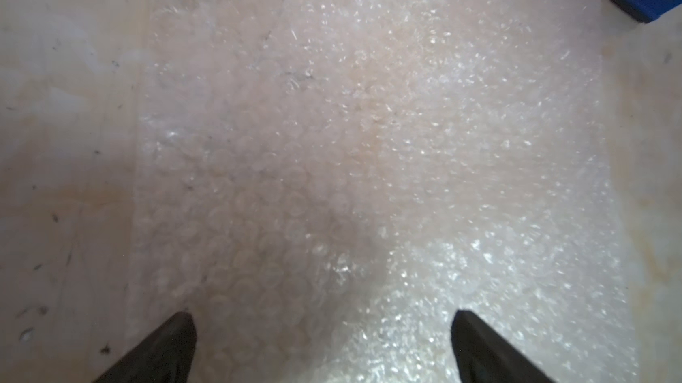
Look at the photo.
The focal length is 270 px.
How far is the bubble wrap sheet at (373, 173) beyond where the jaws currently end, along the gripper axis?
0.06 m

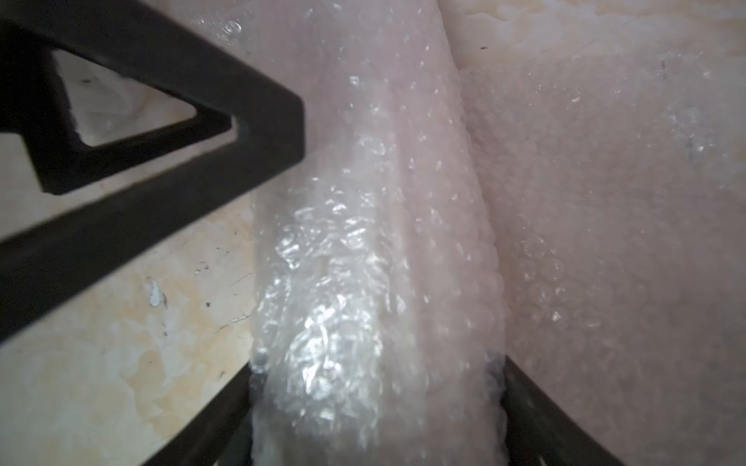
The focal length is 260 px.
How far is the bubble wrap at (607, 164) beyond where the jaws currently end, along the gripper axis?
0.08 m

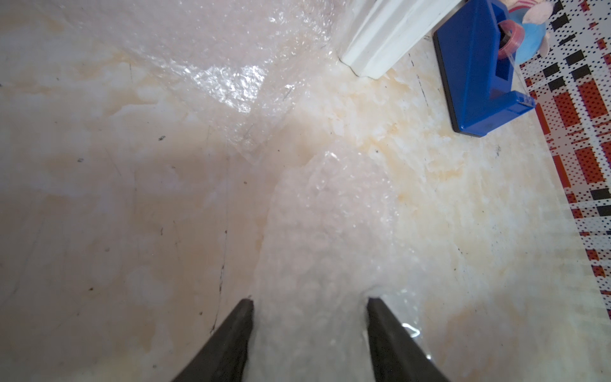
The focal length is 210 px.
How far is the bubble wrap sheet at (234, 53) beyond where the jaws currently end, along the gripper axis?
0.13 m

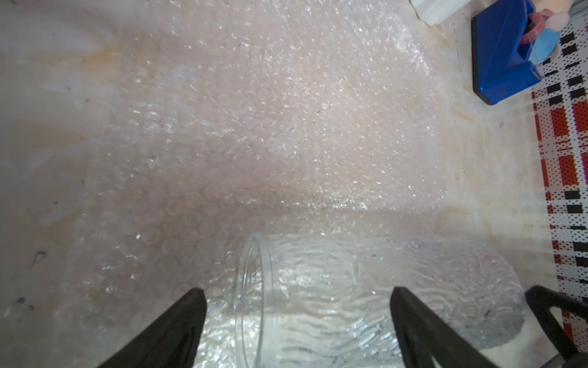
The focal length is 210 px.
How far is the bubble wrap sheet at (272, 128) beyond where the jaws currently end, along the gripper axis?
0.10 m

